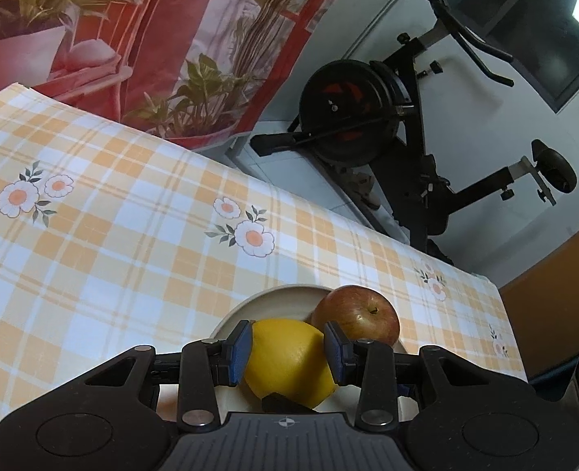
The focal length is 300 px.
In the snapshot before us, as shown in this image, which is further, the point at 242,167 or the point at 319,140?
the point at 319,140

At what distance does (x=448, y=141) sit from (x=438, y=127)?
0.079 metres

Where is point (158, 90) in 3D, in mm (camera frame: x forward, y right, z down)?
(511, -256, -290)

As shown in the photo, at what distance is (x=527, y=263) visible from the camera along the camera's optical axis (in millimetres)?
1078

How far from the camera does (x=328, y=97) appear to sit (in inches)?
47.63

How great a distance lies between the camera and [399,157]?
1.116 metres

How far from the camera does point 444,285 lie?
0.401 metres

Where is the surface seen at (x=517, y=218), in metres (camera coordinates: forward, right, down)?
(1.067, 1.009, -0.095)

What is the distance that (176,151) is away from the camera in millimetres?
300

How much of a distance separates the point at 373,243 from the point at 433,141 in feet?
3.671

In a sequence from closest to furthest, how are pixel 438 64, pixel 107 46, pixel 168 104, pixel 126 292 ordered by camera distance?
1. pixel 126 292
2. pixel 107 46
3. pixel 168 104
4. pixel 438 64

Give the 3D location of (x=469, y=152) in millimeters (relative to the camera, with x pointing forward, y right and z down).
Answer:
(1138, 793, -380)

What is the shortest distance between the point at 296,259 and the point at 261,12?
55.7cm

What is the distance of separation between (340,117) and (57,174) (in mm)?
1165

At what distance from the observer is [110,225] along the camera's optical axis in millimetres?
204

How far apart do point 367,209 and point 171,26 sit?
108.1 cm

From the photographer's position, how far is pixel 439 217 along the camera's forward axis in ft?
3.493

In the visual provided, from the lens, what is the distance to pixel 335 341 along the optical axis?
0.402 ft

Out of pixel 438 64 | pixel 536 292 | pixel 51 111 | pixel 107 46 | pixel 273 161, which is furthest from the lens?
pixel 273 161

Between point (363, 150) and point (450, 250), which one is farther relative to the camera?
point (450, 250)

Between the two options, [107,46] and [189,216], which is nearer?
[189,216]

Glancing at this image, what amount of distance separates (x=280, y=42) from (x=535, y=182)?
3.753 ft

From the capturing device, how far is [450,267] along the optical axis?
45.9cm
